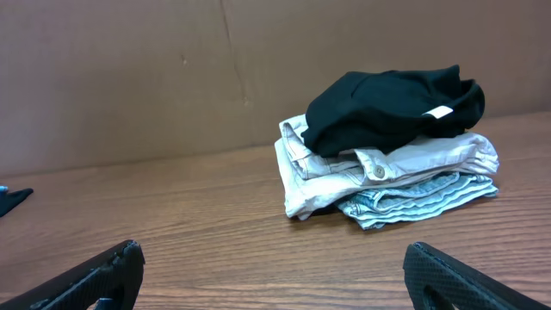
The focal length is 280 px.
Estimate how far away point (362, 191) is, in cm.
34.9
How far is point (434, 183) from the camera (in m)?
0.357
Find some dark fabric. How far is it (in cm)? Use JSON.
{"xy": [14, 198], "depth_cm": 60.9}
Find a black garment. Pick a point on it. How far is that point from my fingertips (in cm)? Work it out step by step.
Where the fingertips would meet: at (272, 256), depth ≈ 9.5 cm
Black garment: at (364, 114), depth ≈ 33.0 cm
Ahead = object depth - fingertip depth = 33.0 - 9.5 = 23.5 cm
Right of the fingertips ≈ 10.8 cm
Down from the fingertips ≈ -8.1 cm
Straight-line distance = sqrt(ahead^2 + right^2 + down^2) = sqrt(23.5^2 + 10.8^2 + (-8.1)^2) = 27.1 cm
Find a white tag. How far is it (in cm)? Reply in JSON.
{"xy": [441, 111], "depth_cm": 32.4}
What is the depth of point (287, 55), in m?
0.545
